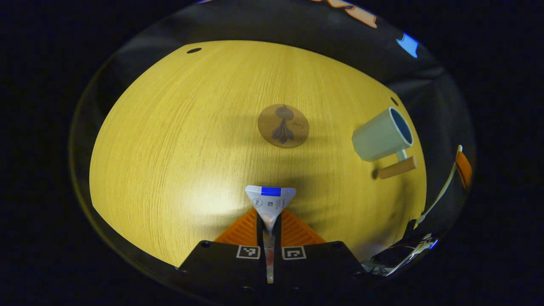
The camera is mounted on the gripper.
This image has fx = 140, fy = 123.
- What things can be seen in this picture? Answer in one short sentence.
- A wooden table, a round coaster, a pale mug and a gripper with orange fingers are in view.
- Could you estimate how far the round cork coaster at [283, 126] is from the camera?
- Looks like 19.9 cm.
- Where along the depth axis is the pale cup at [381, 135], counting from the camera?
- That's 15.4 cm.
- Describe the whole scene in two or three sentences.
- A fisheye camera looks over a gripper at a light wooden tabletop with a dark surround. A round brown coaster with a dark design lies near the middle, and a pale mug with a dark blue interior is tipped over on the right. The gripper has orange ribbed fingers and black-and-white square markers.
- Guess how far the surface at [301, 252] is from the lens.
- Roughly 6.1 cm.
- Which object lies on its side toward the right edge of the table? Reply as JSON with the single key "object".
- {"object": "mug"}
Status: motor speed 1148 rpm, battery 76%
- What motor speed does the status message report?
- The motor speed is 1148 rpm.
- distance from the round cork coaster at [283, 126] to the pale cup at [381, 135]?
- My estimate is 15.5 cm.
